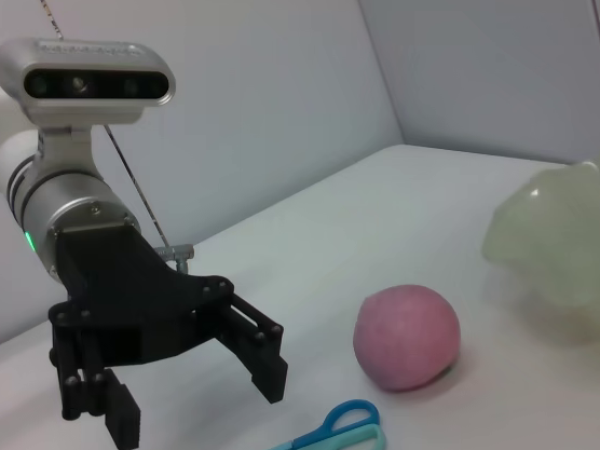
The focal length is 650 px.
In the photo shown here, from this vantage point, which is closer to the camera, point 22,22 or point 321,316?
point 321,316

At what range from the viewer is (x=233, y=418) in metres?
0.449

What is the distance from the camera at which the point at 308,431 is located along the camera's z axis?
1.332 ft

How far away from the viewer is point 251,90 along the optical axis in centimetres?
84.7

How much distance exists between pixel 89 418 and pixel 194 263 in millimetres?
271

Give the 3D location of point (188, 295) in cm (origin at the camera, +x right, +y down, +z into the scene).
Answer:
(-5.6, 3.5, 32.7)

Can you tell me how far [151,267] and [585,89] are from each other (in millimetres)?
424

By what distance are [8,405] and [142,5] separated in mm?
464

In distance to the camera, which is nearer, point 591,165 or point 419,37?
point 591,165

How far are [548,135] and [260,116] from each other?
1.207ft

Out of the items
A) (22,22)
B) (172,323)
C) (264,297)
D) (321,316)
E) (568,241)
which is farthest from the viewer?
(22,22)

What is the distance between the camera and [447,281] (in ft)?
1.685

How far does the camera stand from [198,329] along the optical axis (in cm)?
33.0

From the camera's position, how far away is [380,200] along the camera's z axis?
73.5 centimetres

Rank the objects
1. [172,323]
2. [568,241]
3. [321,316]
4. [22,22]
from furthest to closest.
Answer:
[22,22] > [321,316] > [568,241] > [172,323]

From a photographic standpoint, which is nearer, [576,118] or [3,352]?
[576,118]

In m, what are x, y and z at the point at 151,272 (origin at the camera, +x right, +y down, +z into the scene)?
(-0.076, 0.025, 0.336)

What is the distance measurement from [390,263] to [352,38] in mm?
417

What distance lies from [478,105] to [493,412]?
44.9 centimetres

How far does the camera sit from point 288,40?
2.791 feet

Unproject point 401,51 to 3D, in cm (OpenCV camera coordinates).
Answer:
(12.8, -21.9, 83.2)

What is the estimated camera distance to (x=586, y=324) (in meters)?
0.403

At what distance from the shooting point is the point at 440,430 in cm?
36.4
